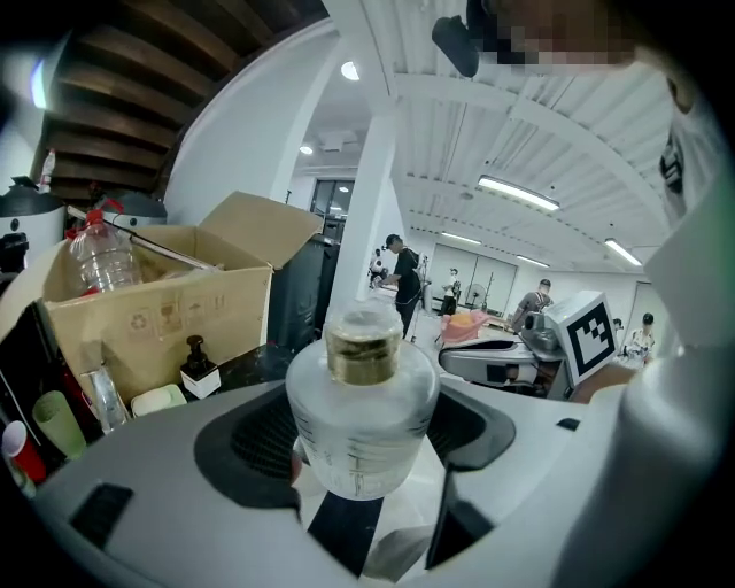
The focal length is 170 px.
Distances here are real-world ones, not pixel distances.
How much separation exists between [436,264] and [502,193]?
2.90 m

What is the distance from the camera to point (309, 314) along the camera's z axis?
1.29 meters

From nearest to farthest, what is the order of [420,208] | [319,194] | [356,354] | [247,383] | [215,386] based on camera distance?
[356,354]
[215,386]
[247,383]
[420,208]
[319,194]

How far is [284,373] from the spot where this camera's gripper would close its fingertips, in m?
0.47

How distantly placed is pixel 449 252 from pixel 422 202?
5.968 ft

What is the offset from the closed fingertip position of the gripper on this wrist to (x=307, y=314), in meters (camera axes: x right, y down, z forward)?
(-0.453, 0.107, 1.150)

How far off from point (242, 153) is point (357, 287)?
1241 millimetres

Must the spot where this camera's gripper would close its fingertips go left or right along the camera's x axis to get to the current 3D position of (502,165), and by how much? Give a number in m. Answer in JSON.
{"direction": "right", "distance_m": 1.789}

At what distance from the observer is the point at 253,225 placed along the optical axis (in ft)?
1.86

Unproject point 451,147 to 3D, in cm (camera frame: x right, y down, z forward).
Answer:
(110.5, -188.4, 172.6)

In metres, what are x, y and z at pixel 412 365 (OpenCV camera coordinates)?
(0.025, 0.039, 0.088)

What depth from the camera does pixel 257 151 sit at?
633 millimetres

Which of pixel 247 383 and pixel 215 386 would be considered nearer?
pixel 215 386

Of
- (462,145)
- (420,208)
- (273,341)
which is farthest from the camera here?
(420,208)

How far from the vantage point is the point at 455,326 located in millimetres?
2720

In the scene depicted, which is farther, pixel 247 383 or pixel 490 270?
pixel 490 270

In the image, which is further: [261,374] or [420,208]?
[420,208]

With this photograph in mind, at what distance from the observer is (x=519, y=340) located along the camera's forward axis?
171 millimetres

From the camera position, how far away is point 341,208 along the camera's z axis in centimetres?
568.3

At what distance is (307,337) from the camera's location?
4.397 feet

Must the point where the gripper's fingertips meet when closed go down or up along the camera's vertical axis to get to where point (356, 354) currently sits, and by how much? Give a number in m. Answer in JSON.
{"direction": "up", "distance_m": 0.028}

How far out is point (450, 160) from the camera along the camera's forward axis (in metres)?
2.00

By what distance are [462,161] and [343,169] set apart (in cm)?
493.2

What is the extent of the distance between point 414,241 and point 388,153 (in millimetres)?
4104

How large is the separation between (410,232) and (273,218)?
5.15 m

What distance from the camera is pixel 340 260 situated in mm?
1504

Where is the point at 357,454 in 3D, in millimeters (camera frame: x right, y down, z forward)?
(-4, 83, 70)
